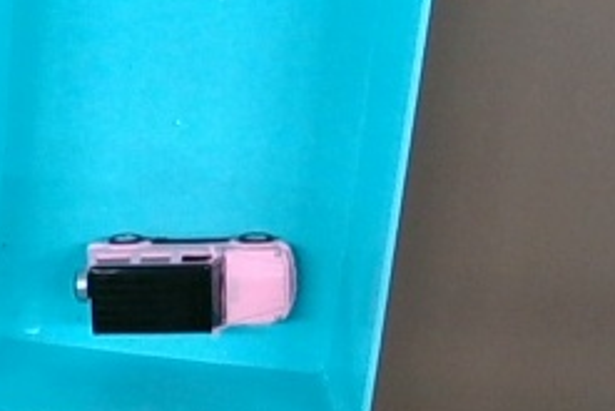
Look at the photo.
Sanity check: how long is the pink jeep toy @ (145,285) really?
Options: 3.3 inches | 5.1 inches
Answer:
5.1 inches
Please report the distance between the lens and the pink jeep toy @ (145,285).
Options: 10.9 inches | 22.0 inches
Answer:
22.0 inches
Judging by the image, how wide do you think the pink jeep toy @ (145,285) is?
Options: 5.4 inches | 2.1 inches | 3.4 inches
Answer:
2.1 inches
